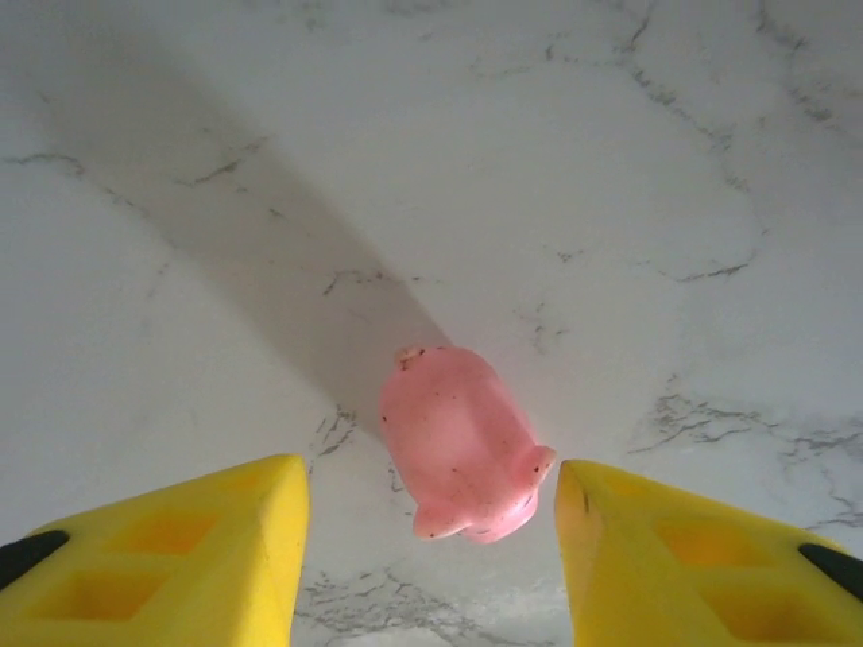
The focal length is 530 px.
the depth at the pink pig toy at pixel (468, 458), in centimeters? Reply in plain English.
Seen from the camera, the pink pig toy at pixel (468, 458) lies at a depth of 10.8 centimetres.
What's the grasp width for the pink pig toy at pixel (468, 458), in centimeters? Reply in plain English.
In reality, the pink pig toy at pixel (468, 458) is 3.0 centimetres wide.
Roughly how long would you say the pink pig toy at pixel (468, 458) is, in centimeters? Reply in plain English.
Tip to tip, the pink pig toy at pixel (468, 458) measures about 4.3 centimetres.
